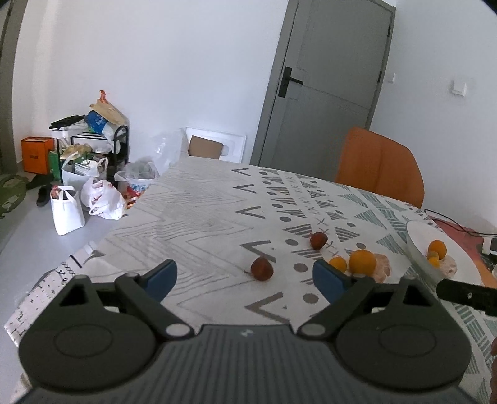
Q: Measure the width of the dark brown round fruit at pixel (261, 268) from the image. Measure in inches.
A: 0.9
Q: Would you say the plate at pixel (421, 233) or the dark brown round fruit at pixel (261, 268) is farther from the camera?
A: plate
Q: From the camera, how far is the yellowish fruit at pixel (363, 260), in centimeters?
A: 26.4
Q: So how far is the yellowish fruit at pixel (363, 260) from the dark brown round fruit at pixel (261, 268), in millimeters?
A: 137
